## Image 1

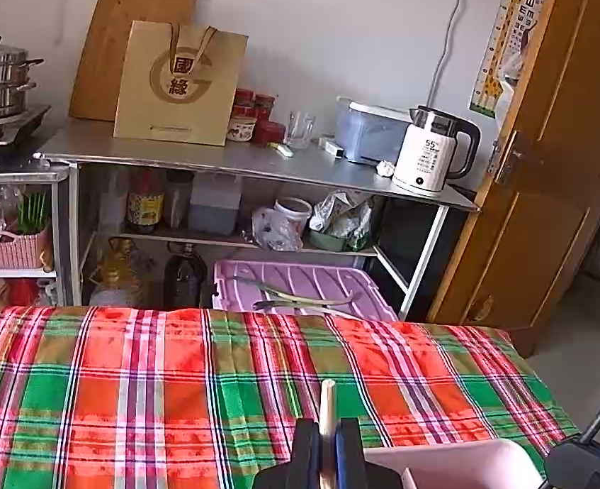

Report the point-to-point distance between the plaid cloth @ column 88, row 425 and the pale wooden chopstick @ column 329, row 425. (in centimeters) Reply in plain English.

The distance separating the plaid cloth @ column 88, row 425 and the pale wooden chopstick @ column 329, row 425 is roughly 30.0 cm.

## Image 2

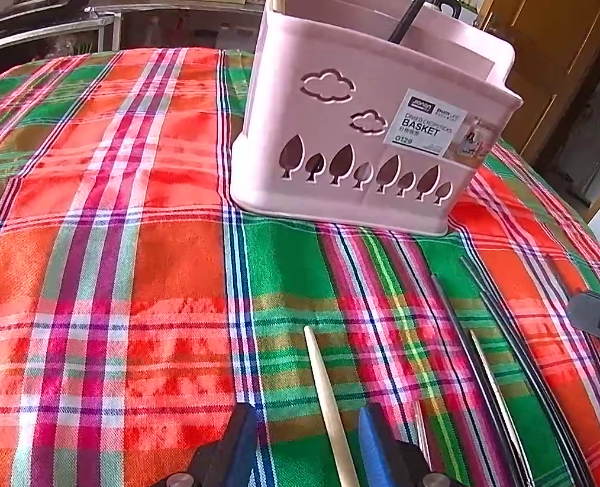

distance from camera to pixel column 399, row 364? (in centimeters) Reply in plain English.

Seen from the camera, pixel column 399, row 364 lies at a depth of 15.0 cm.

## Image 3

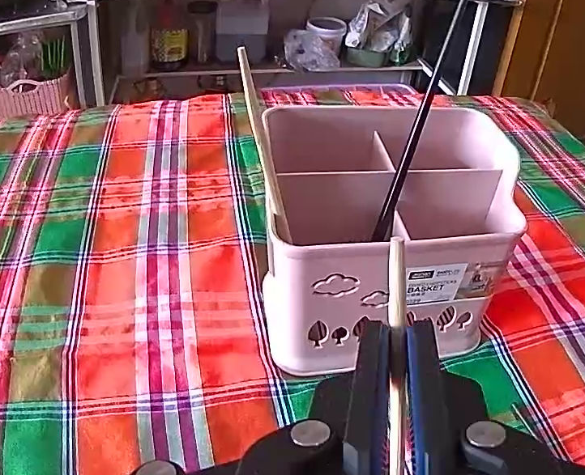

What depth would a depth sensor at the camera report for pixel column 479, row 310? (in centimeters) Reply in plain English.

Pixel column 479, row 310 lies at roughly 30.6 cm from the camera.

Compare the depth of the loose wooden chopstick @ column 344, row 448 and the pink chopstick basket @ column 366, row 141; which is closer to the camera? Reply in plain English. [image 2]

Between the loose wooden chopstick @ column 344, row 448 and the pink chopstick basket @ column 366, row 141, the lens is nearest to the loose wooden chopstick.

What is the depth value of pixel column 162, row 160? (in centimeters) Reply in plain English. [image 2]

The depth of pixel column 162, row 160 is 21.8 cm.

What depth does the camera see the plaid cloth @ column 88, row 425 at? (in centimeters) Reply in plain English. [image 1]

The camera sees the plaid cloth @ column 88, row 425 at a depth of 31.9 cm.

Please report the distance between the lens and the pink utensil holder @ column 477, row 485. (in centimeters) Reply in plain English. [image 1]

The pink utensil holder @ column 477, row 485 appears at a camera distance of 22.4 cm.

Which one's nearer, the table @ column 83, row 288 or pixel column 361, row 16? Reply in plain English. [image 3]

For the table @ column 83, row 288 versus pixel column 361, row 16, closer to the camera is the table @ column 83, row 288.

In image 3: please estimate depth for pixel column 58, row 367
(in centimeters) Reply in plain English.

Along the camera's viewing axis, pixel column 58, row 367 is 30.2 cm out.

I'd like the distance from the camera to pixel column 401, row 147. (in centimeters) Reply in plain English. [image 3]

From where the picture was taken, pixel column 401, row 147 is about 32.0 cm away.

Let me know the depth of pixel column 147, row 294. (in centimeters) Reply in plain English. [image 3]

Pixel column 147, row 294 has a depth from the camera of 35.7 cm.

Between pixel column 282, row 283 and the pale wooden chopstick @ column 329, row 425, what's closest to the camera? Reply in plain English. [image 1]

Weighing pixel column 282, row 283 against the pale wooden chopstick @ column 329, row 425 for camera distance, the nearer is the pale wooden chopstick @ column 329, row 425.

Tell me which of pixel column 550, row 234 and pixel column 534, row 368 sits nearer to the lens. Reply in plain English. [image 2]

In the comparison between pixel column 550, row 234 and pixel column 534, row 368, the closer to the camera is pixel column 534, row 368.

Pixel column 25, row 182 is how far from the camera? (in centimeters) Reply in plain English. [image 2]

Pixel column 25, row 182 has a depth from the camera of 17.9 cm.

